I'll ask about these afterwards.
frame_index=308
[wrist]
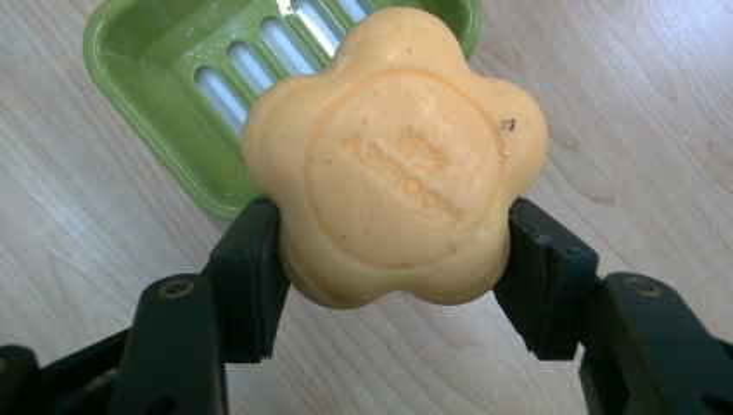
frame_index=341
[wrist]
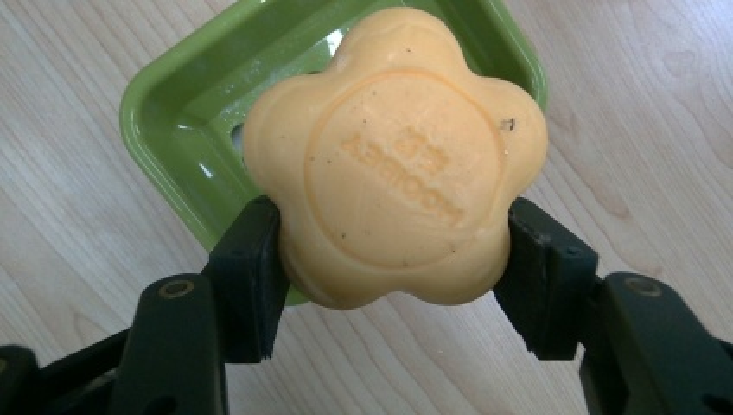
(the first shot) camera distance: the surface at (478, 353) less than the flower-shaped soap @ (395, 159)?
No.

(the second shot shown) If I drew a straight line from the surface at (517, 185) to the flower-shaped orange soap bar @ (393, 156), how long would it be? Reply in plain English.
Straight-line distance, the surface at (517, 185) to the flower-shaped orange soap bar @ (393, 156): 2.9 cm.

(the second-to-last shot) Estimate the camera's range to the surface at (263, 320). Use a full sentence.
By my estimate, the surface at (263, 320) is 7.0 cm from the camera.

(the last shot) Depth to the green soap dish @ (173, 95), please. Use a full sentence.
From where the picture was taken, the green soap dish @ (173, 95) is about 12.7 cm away.

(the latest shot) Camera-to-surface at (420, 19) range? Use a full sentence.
By my estimate, the surface at (420, 19) is 7.1 cm from the camera.

